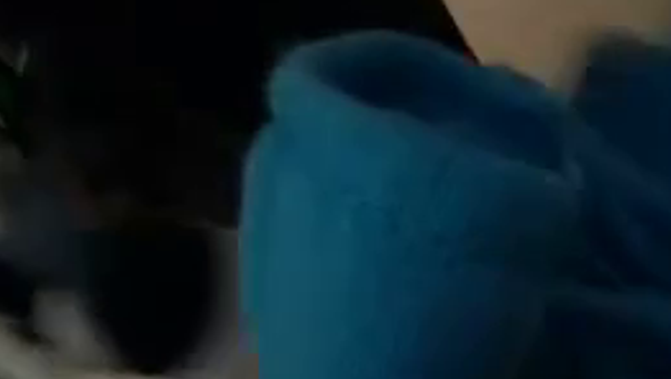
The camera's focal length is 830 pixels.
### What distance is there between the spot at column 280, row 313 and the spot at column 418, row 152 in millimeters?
20

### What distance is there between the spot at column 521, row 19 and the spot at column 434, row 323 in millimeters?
172

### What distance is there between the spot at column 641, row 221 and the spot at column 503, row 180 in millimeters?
85

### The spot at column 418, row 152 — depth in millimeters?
69

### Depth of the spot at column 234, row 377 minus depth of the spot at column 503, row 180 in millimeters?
247

